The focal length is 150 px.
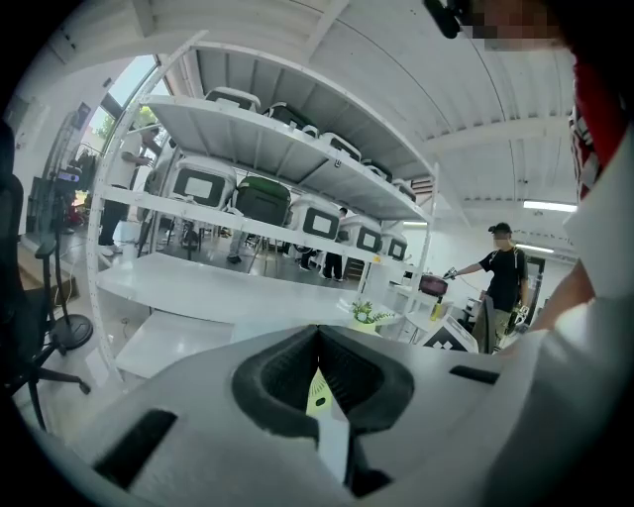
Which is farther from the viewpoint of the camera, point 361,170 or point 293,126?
point 361,170

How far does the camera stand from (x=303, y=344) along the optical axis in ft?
0.29

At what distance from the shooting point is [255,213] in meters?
0.70

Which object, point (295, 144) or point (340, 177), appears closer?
point (295, 144)

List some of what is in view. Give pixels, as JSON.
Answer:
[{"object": "person", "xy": [505, 277]}]

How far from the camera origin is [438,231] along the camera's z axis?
13.074ft

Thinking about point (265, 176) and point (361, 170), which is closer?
point (361, 170)

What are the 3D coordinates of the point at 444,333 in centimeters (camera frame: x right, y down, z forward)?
(15.2, 9.7, 13.3)

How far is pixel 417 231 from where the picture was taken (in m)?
4.59

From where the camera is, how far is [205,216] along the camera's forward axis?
1.472 feet

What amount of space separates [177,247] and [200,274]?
2.69 metres

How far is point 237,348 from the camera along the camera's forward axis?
68 mm

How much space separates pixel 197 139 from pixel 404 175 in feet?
5.46

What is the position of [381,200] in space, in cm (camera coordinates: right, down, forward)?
(48.2, -38.3, 102.5)

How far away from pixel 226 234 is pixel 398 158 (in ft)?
12.68

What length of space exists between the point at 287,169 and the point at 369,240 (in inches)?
29.57

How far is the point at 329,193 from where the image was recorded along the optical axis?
47.76 inches

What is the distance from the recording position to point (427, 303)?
1.37 meters
